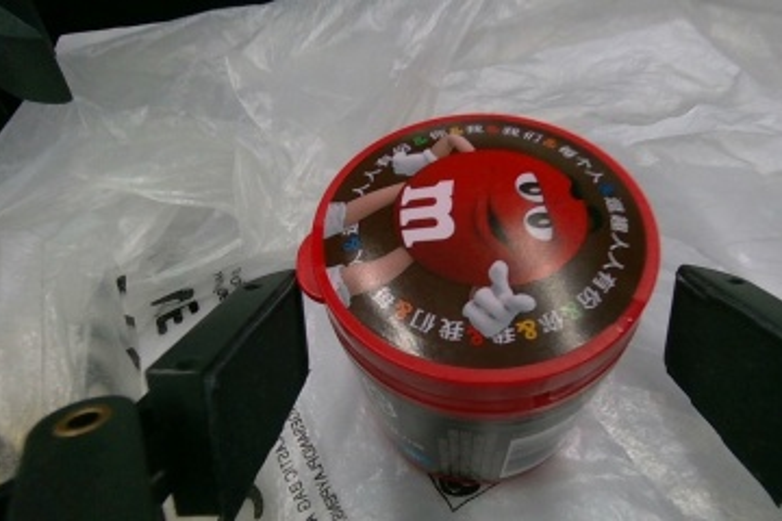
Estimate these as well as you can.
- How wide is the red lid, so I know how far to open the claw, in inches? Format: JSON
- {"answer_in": 2.4}
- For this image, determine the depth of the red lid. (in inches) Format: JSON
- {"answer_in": 3.1}
